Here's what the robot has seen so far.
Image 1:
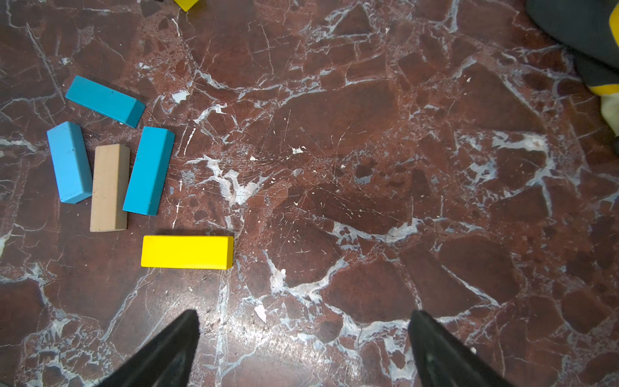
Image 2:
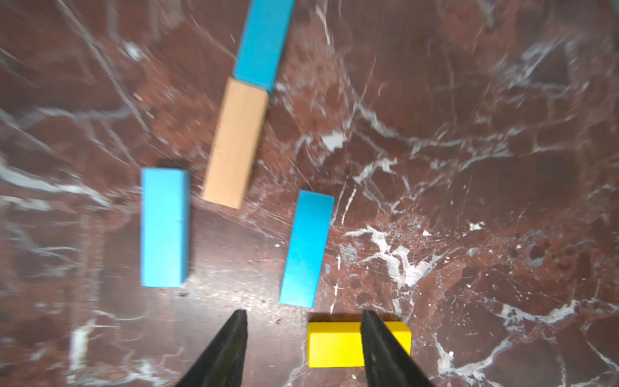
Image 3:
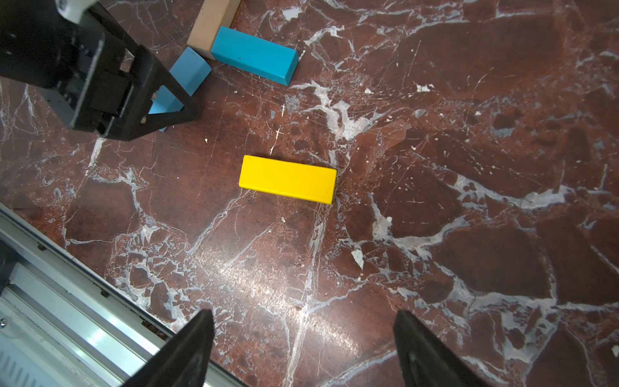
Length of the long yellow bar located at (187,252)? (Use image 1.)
0.096 metres
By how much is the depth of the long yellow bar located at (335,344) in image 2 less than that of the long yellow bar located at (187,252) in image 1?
0.032 metres
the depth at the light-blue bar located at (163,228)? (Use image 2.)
0.170 metres
